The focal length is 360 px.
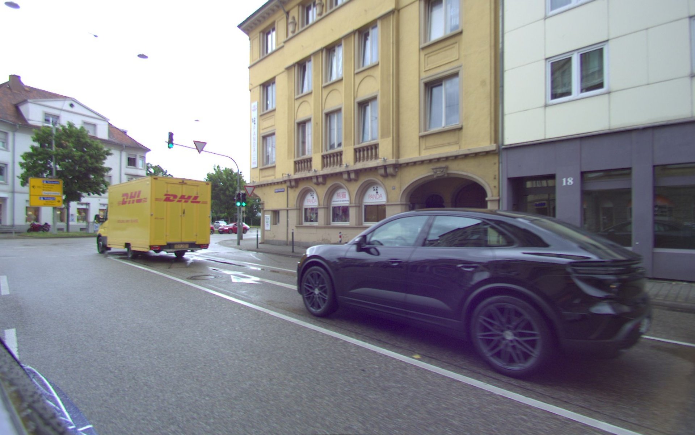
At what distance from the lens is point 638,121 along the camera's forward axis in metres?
9.09

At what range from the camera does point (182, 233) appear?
12244 millimetres

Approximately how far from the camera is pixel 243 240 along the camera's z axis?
87.0 ft

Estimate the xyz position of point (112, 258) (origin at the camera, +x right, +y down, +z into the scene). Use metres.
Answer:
(-8.47, 1.51, 13.30)

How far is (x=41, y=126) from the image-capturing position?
40145 mm

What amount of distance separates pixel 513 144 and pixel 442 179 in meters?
4.35

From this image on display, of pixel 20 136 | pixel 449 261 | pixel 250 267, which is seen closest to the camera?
pixel 449 261

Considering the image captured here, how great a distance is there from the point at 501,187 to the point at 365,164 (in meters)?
5.77

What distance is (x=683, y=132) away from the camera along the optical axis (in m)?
8.48

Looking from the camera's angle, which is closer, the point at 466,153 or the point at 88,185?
the point at 466,153

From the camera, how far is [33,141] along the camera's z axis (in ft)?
129

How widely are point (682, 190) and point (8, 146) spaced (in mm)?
52971

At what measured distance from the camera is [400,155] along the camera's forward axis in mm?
14536

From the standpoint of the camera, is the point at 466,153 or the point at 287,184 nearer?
the point at 466,153

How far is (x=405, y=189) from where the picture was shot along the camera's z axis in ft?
47.4

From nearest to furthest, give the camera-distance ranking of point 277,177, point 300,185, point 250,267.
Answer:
point 250,267 < point 300,185 < point 277,177

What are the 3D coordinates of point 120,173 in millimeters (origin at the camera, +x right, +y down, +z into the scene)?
(-29368, -5467, 47932)

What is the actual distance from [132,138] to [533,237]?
57.7 metres

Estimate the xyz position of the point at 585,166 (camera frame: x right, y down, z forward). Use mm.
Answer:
(6668, -1307, 9881)

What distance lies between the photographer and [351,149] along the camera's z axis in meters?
16.3

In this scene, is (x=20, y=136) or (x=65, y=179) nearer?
(x=65, y=179)

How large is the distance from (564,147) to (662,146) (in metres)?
2.14

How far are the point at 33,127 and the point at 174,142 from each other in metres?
32.1
